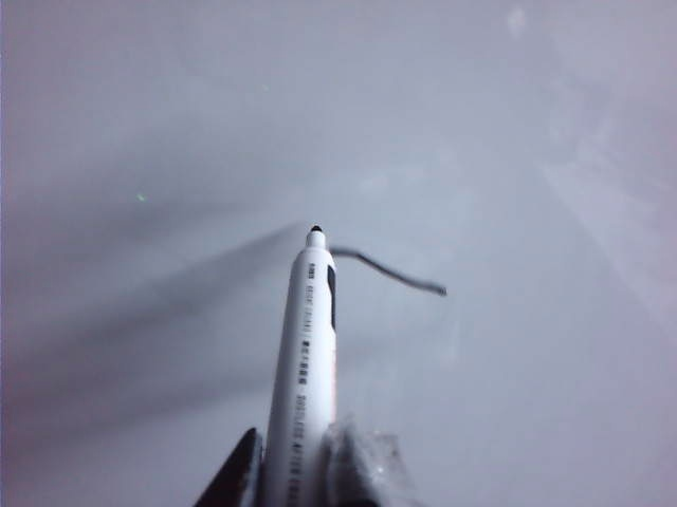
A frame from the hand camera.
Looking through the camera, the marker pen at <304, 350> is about twelve centimetres away.
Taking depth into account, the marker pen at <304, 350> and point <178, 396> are seventeen centimetres apart.
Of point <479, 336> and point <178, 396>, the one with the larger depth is point <178, 396>.
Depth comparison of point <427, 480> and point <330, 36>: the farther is point <427, 480>.
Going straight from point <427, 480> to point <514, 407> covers seven centimetres.
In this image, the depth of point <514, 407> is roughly twenty-three centimetres.
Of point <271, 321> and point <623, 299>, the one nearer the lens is point <623, 299>.
